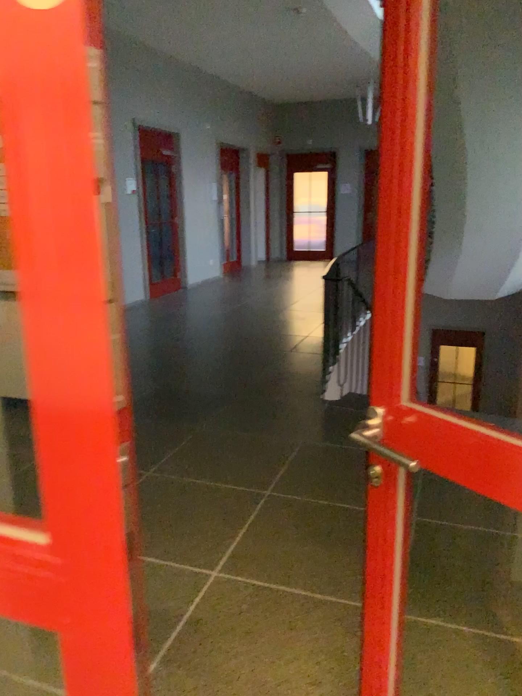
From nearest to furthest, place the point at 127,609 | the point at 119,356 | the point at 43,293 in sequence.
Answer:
the point at 43,293 → the point at 119,356 → the point at 127,609

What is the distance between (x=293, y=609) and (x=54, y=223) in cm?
196

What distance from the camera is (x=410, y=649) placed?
190cm

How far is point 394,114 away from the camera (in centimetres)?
92

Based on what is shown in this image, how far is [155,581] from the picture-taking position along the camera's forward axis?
2.19m

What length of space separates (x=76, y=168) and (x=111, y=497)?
30cm

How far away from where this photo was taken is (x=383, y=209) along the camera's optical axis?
0.97m

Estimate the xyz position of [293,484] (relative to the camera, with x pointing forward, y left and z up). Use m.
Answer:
(3.01, -0.18, -0.75)

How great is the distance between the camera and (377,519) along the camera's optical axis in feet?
3.63

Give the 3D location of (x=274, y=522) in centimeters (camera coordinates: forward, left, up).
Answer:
(265, -7, -83)

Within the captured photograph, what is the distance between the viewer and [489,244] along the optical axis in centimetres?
183

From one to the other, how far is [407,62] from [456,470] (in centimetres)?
65

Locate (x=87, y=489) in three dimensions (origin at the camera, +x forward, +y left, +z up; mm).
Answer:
(548, 164, -141)

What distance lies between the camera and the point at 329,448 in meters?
3.46

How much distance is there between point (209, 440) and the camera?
11.6 ft

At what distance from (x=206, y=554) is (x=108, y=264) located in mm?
2090

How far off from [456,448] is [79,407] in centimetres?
62

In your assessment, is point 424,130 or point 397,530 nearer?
point 424,130

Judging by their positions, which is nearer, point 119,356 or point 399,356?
point 119,356

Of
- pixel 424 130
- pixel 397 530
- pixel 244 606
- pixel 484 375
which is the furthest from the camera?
pixel 244 606

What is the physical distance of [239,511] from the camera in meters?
2.75

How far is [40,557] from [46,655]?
1505 millimetres

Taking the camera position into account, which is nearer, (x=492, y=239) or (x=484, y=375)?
(x=492, y=239)
